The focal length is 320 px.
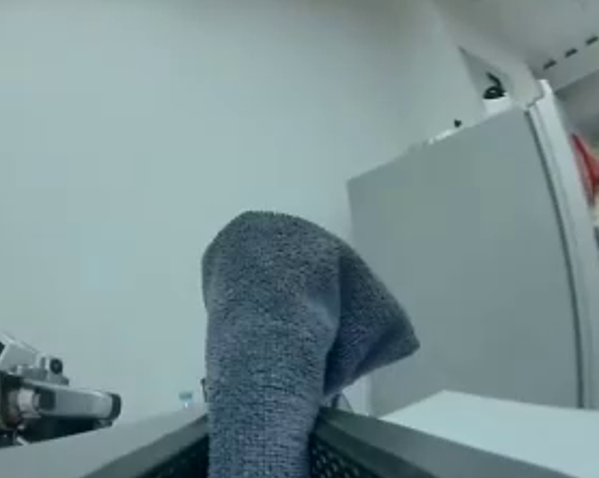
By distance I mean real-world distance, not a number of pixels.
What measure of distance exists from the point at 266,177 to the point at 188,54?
479 millimetres

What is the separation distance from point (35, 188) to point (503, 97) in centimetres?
121.1

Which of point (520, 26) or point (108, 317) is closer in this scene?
point (108, 317)

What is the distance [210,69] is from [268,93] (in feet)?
0.670

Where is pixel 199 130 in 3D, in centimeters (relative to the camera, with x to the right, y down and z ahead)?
(-28.6, -31.8, 89.5)

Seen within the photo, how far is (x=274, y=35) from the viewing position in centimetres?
111.2

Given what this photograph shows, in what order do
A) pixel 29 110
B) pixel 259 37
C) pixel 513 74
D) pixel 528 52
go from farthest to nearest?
pixel 528 52 > pixel 513 74 > pixel 259 37 > pixel 29 110

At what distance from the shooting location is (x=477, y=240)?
25.47 inches

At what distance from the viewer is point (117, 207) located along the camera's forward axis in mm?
748

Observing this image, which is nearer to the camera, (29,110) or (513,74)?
(29,110)

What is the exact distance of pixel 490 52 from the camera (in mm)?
1460

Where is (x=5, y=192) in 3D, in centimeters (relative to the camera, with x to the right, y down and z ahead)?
(-71.8, -12.3, 62.1)

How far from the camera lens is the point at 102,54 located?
2.642ft

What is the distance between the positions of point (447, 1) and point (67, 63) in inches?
67.49

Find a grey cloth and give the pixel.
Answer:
(287,319)

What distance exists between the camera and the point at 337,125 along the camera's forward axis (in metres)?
1.142

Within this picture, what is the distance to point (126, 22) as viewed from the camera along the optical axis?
0.858m

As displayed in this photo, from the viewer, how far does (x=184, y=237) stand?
811 millimetres
